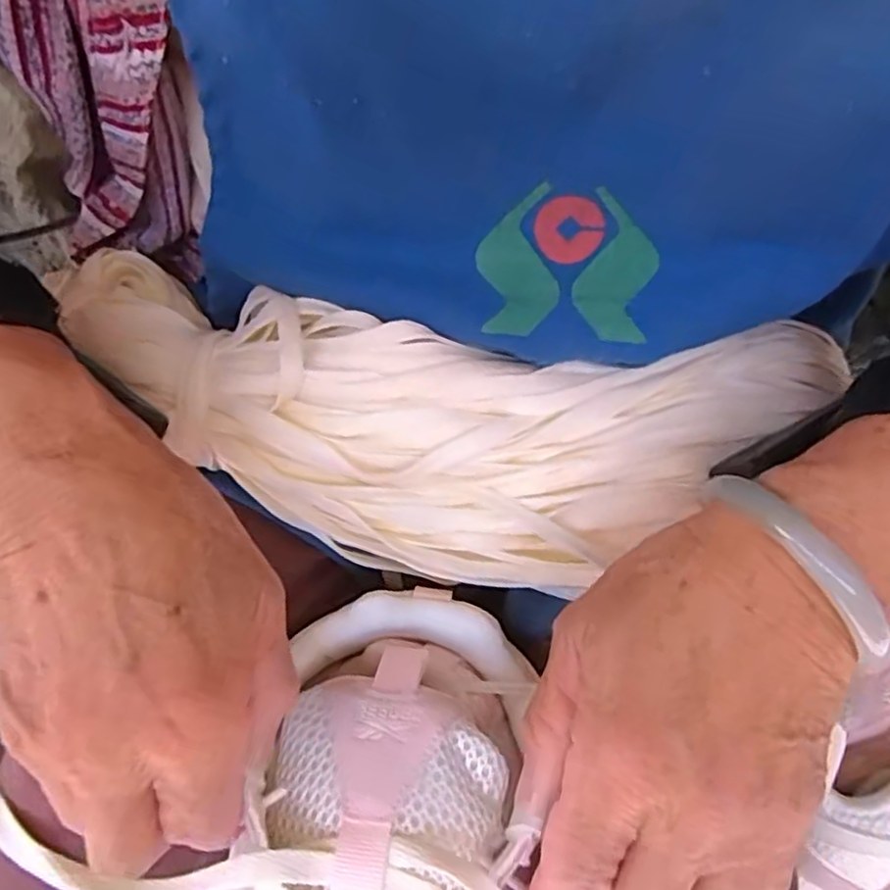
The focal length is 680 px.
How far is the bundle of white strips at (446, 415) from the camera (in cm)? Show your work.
Opposite edges: (55, 299), (851, 380)
Actual span: about 31.3 cm
Span in the image = sqrt((851 - 55)^2 + (380 - 299)^2) = 800 px
Distance = focal length * actual span / span in the image = 680 * 31.3 / 800 = 26.6 cm
